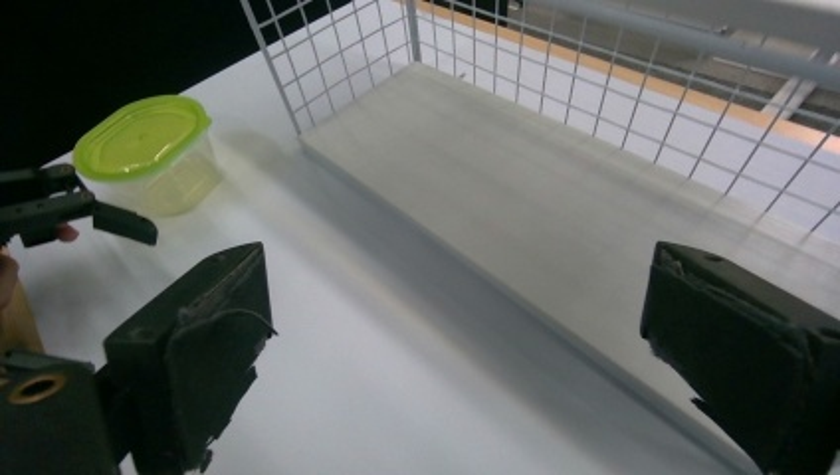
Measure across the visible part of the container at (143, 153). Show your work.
Real size ≈ 10.1 cm
Opposite edges: (134, 103), (156, 214)
Size in pixels = √((156 - 134)² + (214 - 103)²) = 113 px
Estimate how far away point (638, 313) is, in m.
0.248
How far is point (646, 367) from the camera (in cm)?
22.9
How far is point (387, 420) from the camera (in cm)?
24.5
